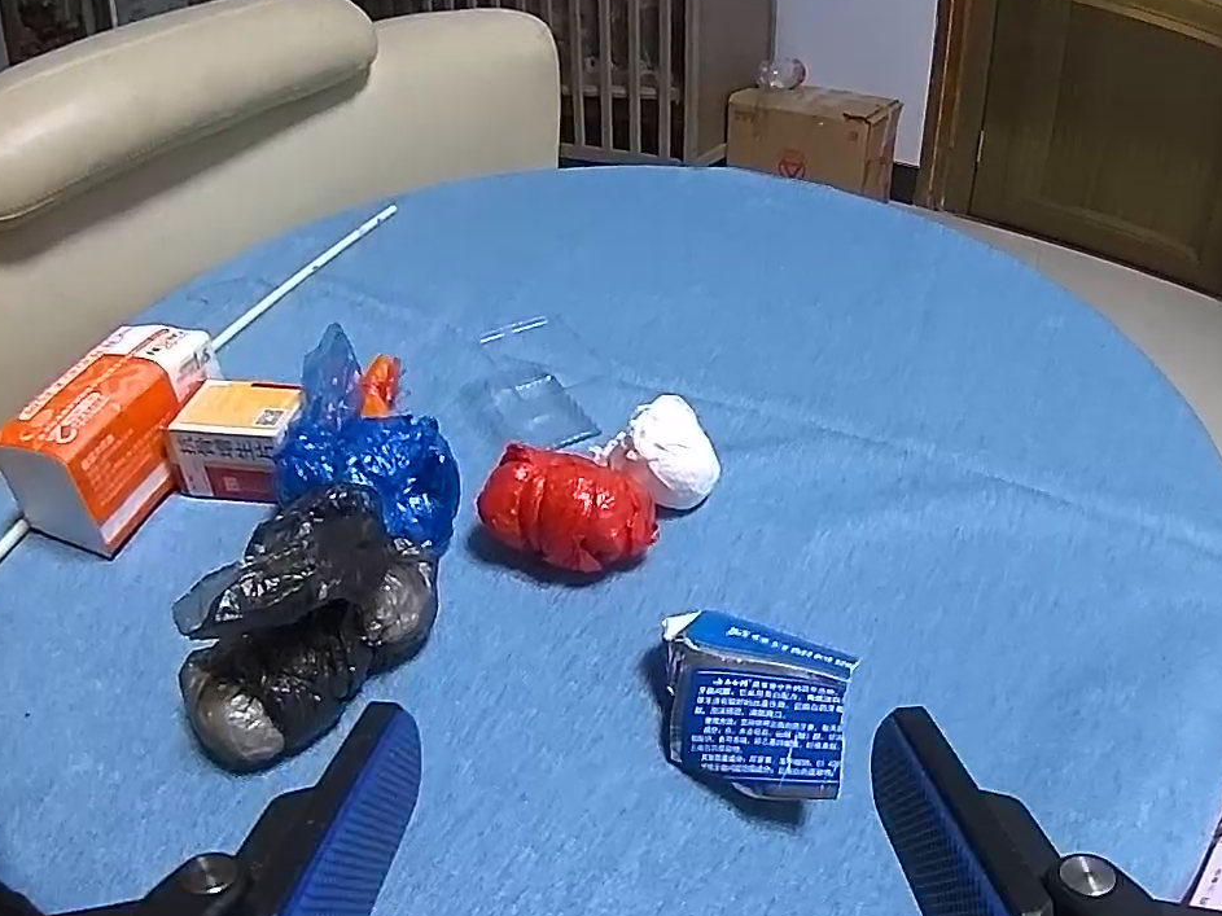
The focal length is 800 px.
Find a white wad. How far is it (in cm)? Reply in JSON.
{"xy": [673, 450], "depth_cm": 37.8}
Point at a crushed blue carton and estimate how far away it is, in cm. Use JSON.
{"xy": [757, 709], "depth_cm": 28.3}
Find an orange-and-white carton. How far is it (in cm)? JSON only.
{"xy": [90, 437], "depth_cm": 35.0}
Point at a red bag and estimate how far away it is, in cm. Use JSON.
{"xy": [569, 515], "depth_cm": 34.8}
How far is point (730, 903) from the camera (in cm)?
24.7
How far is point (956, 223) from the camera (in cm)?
240.1
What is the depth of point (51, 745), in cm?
28.2
